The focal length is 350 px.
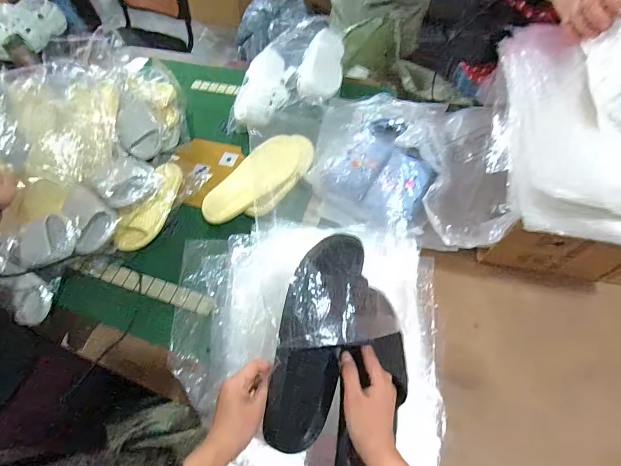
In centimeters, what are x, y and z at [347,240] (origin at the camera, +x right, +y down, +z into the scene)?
(4.8, 0.9, 47.7)

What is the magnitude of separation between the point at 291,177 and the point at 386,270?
0.300 metres

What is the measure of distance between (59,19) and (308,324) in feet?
4.186

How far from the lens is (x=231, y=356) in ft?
1.944

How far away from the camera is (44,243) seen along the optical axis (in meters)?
0.673

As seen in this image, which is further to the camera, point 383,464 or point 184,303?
point 184,303

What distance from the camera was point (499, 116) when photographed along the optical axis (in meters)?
0.651

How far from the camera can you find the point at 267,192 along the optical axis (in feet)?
2.620

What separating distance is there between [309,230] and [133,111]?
0.524m

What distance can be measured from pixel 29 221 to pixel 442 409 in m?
0.838

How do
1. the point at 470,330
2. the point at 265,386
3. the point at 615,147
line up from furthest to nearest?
the point at 470,330
the point at 615,147
the point at 265,386

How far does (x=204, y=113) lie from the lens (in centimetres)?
99.1

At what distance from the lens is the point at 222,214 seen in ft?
2.597

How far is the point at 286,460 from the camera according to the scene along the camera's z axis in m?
0.521

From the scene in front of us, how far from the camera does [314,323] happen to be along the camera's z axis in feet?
1.415

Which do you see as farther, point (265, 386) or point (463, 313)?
point (463, 313)

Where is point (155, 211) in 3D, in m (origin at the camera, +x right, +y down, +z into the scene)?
(-0.340, -0.046, 0.743)

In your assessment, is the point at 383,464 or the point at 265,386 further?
the point at 265,386

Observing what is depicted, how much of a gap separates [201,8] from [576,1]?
2056 millimetres

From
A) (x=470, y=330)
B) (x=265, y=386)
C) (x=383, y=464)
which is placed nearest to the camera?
(x=383, y=464)

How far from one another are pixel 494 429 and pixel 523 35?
69.9 cm

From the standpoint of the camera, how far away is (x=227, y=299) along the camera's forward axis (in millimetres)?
649

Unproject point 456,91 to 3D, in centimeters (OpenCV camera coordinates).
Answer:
(38.0, -37.3, 96.6)
